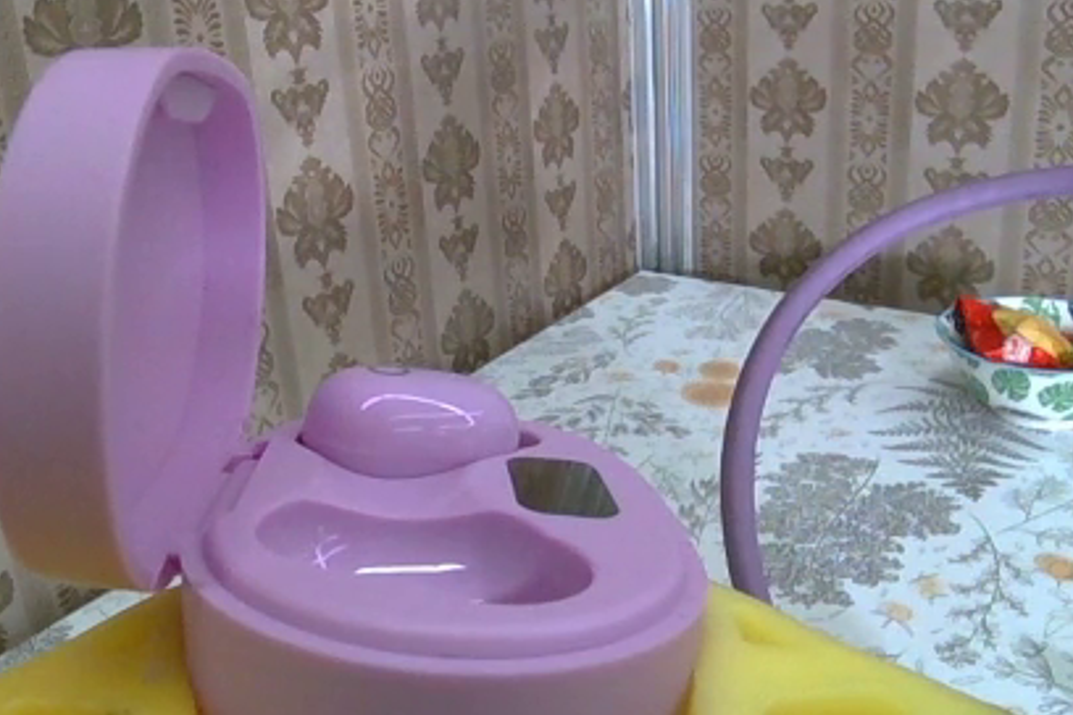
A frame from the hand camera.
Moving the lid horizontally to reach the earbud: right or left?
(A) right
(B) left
A
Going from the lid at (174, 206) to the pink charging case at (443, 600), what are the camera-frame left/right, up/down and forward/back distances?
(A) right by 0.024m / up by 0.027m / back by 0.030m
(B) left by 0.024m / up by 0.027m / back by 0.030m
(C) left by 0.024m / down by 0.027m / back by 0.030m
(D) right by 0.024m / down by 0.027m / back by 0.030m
D
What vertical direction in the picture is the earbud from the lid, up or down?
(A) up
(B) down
B
